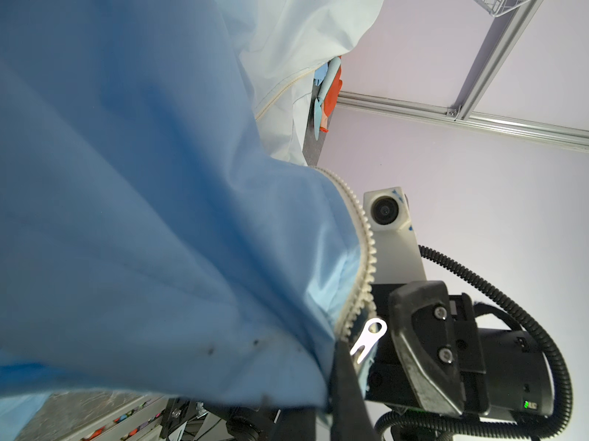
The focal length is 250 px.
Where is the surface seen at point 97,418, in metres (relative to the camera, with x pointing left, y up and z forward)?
(0.199, -0.189, 0.275)

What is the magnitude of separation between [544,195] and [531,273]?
0.21 meters

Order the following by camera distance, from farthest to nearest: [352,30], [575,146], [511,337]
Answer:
[575,146] → [352,30] → [511,337]

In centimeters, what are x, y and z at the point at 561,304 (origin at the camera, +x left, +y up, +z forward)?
(-69.0, -20.4, 57.9)

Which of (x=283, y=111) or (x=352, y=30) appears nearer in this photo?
(x=352, y=30)

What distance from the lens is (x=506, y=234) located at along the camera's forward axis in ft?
2.09

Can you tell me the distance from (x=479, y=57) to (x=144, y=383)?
2.547 feet

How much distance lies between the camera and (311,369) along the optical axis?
79mm

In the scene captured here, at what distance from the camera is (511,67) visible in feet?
1.70

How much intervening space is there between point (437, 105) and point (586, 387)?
2.560 feet

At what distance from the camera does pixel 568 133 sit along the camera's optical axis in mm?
600

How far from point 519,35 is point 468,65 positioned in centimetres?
13.1

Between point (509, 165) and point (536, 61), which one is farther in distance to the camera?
point (509, 165)

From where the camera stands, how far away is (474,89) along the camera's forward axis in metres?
0.59

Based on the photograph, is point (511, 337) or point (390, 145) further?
point (390, 145)

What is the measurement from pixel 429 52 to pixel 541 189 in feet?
1.54

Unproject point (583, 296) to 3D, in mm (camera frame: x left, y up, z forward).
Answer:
(-740, -183, 567)

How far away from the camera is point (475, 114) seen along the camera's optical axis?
2.209 ft

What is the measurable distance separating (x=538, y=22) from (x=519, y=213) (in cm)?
42.6

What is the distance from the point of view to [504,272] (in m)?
0.63

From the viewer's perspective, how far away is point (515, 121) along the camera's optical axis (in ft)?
2.09

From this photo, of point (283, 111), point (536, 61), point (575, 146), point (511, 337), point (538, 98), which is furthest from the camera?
point (575, 146)

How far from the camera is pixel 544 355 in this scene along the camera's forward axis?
146mm
